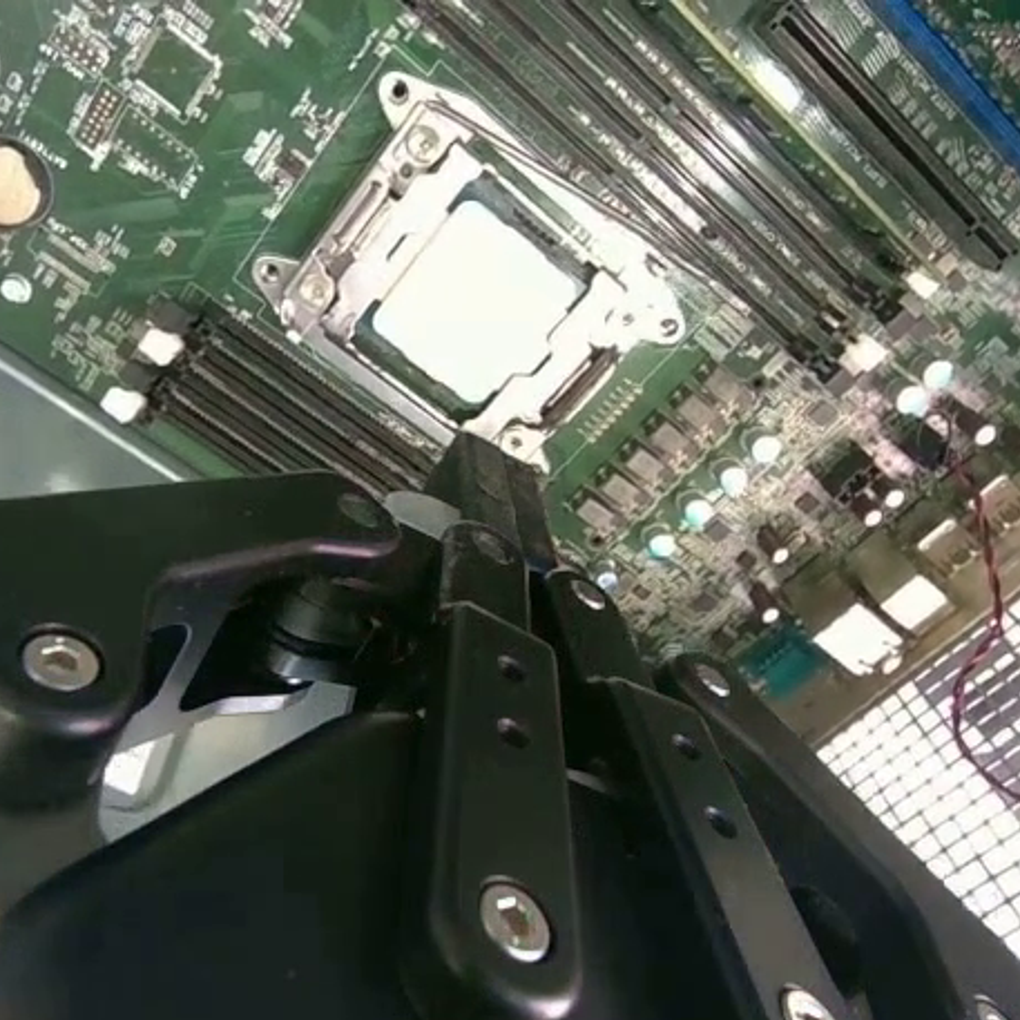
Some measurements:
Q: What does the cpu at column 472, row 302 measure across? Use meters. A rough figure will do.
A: Approximately 0.04 meters.
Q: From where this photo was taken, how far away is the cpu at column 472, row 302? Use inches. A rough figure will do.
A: Depth: 9 inches.
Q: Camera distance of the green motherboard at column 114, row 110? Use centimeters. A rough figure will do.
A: Somewhere near 22 centimeters.
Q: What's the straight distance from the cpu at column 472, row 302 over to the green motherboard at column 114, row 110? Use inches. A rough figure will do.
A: I get 4 inches.
